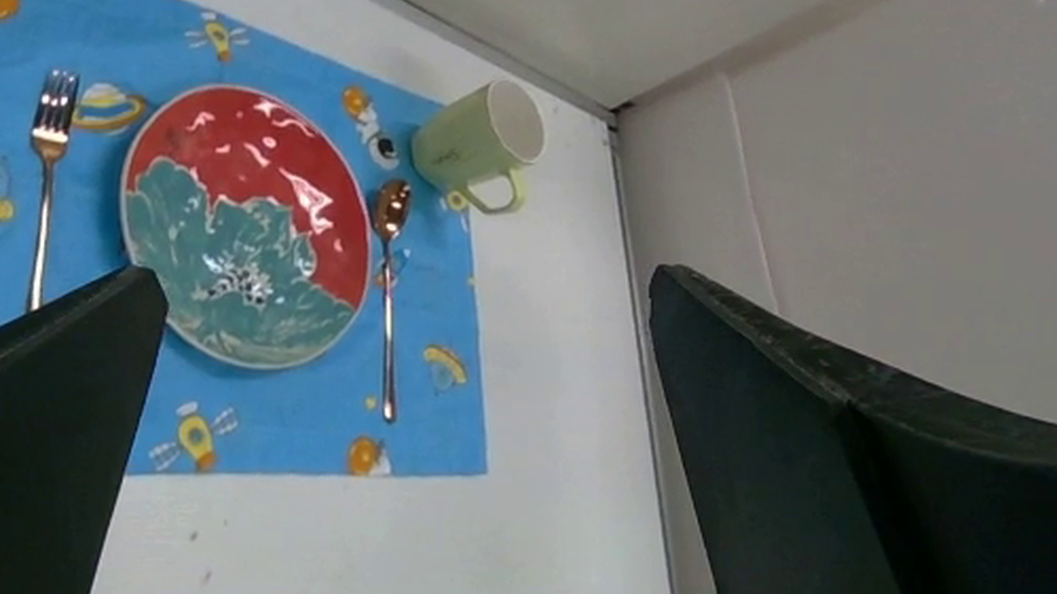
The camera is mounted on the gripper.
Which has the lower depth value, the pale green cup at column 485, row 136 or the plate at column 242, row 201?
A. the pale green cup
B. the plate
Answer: B. the plate
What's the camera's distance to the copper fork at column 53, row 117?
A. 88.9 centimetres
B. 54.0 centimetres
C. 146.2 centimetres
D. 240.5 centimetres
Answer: B. 54.0 centimetres
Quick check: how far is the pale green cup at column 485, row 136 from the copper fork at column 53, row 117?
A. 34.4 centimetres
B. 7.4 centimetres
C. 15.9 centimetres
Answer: A. 34.4 centimetres
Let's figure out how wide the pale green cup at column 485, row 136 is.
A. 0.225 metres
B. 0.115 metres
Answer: B. 0.115 metres
